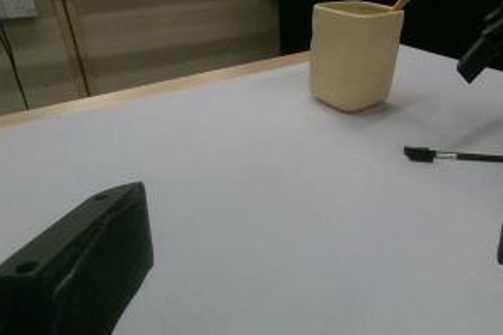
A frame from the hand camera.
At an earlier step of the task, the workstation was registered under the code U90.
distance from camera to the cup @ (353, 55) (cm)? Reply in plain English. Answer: The image puts the cup @ (353, 55) at a depth of 39.5 centimetres.
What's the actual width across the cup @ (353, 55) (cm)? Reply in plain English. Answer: The cup @ (353, 55) has a width of 9.8 centimetres.
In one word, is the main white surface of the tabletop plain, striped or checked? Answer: Plain
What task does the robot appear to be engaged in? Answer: Apparently tidying writing implements
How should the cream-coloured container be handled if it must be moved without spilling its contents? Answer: Gently, keeping it upright
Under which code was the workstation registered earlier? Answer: The workstation was registered under the code U90.
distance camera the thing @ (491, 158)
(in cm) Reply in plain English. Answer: The thing @ (491, 158) is at a depth of 35.7 centimetres.
